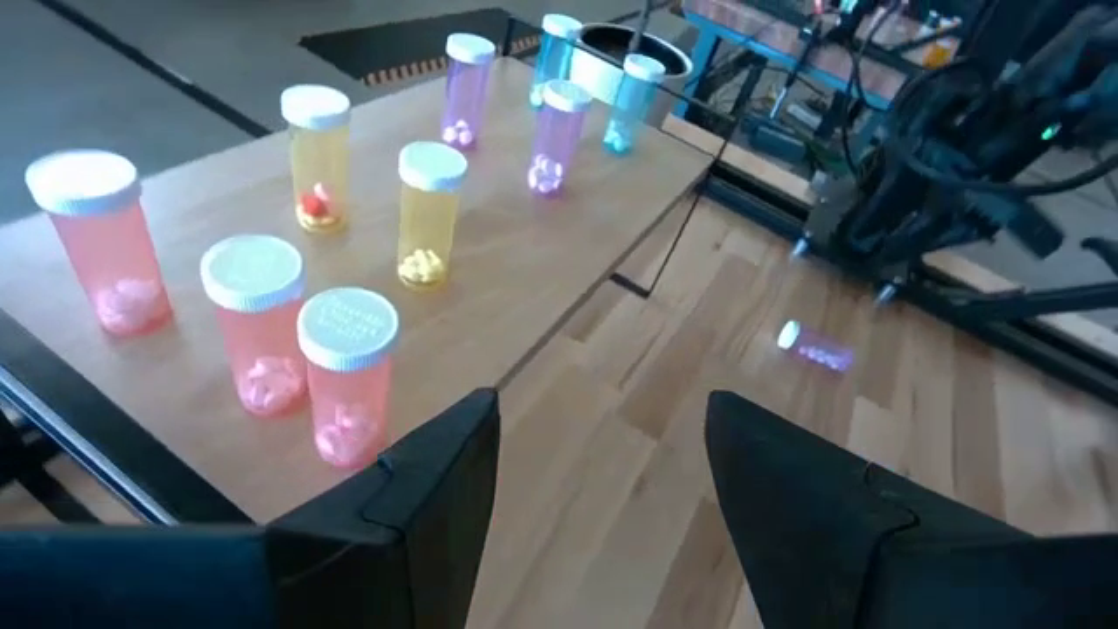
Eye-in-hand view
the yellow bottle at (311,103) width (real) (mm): 24
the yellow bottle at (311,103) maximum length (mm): 64
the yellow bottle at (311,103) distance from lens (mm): 230
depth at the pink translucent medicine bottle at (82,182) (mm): 168
